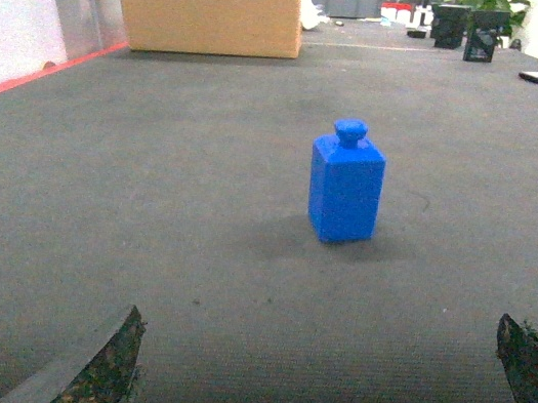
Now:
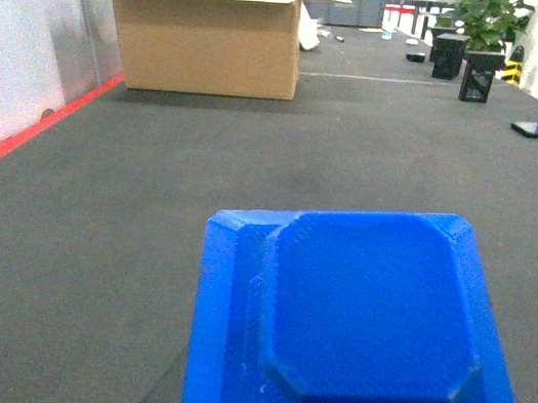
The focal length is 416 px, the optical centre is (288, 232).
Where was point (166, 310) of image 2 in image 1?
[178, 187]
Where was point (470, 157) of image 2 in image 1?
[480, 95]
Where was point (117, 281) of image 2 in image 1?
[125, 168]
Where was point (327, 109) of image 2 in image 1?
[332, 64]
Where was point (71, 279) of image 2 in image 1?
[77, 167]
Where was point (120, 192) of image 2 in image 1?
[126, 113]
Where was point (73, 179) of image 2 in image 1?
[77, 106]
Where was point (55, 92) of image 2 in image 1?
[58, 49]
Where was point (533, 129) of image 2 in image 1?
out of view
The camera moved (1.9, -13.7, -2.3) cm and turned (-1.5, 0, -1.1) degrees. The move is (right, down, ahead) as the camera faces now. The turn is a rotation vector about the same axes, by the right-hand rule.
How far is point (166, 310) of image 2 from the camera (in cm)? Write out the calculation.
In image 1: (178, 187)
Lens distortion: small
Without the rotation = (178, 187) rotated by (1.5, 0, 1.1) degrees = (179, 174)
Shift in y = 174 - 310 = -136 px
Pixels from centre = 174 - 232 = -58 px
Depth = (focal length * move down - pixels from centre * move ahead) / shift = (416 * (-13.7) - (-58) * (-2.3)) / (-136) = (-5699.2 - 133.4) / (-136) = -5832.6 / (-136) = 42.9 cm
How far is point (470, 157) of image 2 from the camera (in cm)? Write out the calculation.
In image 1: (480, 95)
Lens distortion: small
Without the rotation = (480, 95) rotated by (1.5, 0, 1.1) degrees = (484, 87)
Shift in y = 87 - 157 = -70 px
Pixels from centre = 87 - 232 = -145 px
Depth = (focal length * move down - pixels from centre * move ahead) / shift = (416 * (-13.7) - (-145) * (-2.3)) / (-70) = (-5699.2 - 333.5) / (-70) = -6032.7 / (-70) = 86.2 cm
